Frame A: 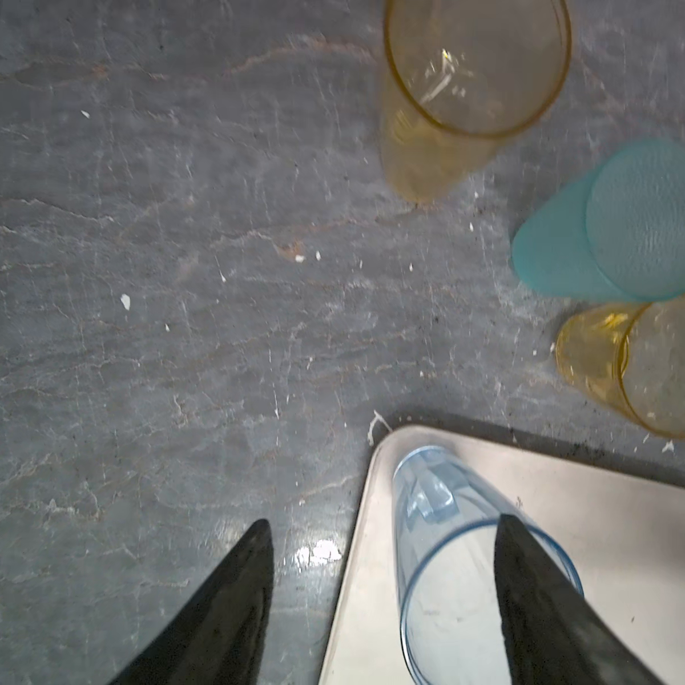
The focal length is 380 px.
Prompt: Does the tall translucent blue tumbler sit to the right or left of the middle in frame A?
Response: Right.

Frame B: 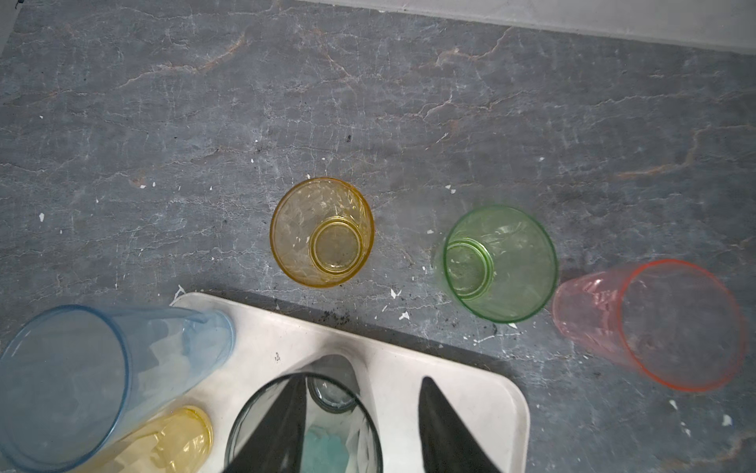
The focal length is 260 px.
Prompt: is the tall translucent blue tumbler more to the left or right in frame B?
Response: Left.

